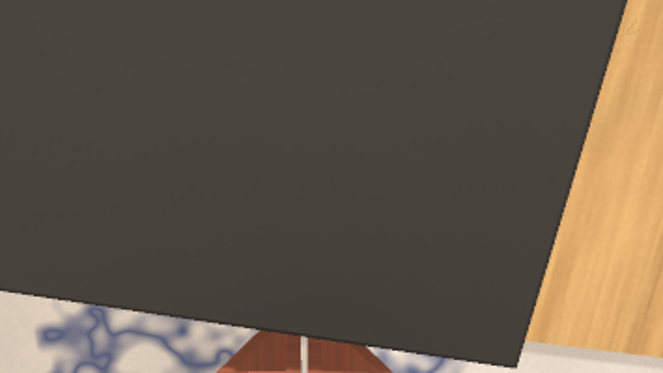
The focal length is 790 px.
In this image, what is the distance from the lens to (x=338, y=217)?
83 mm

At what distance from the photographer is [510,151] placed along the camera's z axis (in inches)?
3.23

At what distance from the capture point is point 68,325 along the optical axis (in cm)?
16.5

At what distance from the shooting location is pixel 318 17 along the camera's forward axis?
76 millimetres

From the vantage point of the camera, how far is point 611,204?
0.161 m

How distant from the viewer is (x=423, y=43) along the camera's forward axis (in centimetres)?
7.8

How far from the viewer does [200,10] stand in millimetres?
75

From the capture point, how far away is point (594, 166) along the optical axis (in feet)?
0.520
